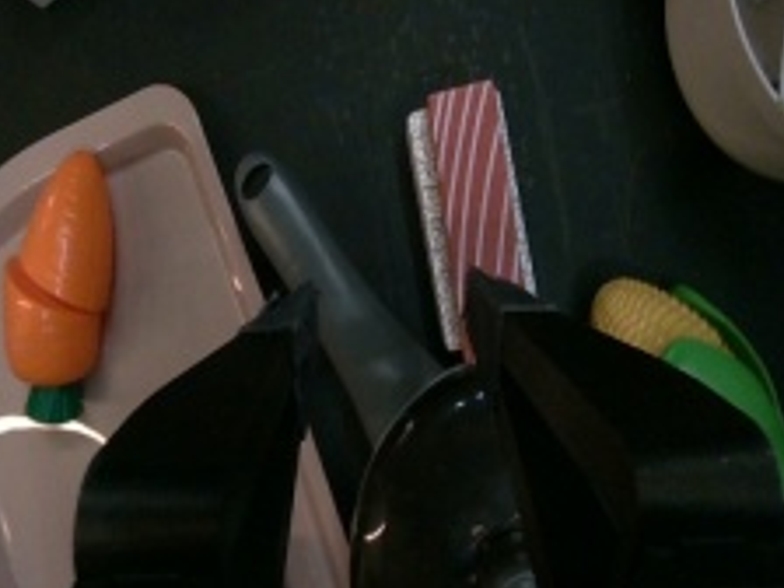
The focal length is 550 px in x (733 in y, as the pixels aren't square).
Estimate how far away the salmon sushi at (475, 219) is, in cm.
20.5
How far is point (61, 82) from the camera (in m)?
0.25
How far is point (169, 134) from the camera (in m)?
0.24
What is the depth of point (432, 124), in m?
0.21
